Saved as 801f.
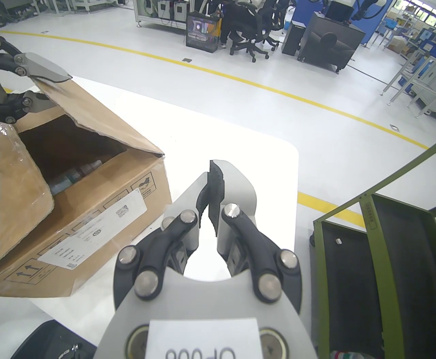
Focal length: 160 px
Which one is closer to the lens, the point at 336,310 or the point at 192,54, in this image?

point at 336,310

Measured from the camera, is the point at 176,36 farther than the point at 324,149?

yes

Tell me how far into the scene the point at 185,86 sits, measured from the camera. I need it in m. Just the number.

1.81

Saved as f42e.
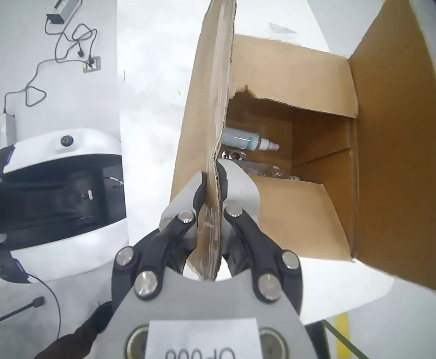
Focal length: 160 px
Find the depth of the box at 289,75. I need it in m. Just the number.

0.22

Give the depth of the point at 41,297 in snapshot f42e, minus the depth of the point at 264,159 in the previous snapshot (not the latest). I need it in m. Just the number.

0.37

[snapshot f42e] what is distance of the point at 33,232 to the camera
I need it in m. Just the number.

0.53

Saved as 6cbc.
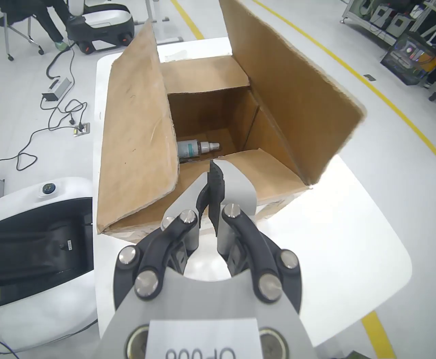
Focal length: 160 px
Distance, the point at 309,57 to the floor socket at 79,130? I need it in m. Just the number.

2.46

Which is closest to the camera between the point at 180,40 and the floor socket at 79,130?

floor socket at 79,130

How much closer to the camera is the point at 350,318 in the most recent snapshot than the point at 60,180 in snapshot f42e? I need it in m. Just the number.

0.39

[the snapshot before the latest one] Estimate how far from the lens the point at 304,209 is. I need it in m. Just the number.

0.23

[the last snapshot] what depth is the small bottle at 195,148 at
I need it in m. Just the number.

0.37

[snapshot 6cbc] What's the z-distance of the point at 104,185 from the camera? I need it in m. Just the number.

0.18

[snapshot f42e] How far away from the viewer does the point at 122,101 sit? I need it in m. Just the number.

0.39

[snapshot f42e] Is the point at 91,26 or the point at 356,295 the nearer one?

point at 356,295

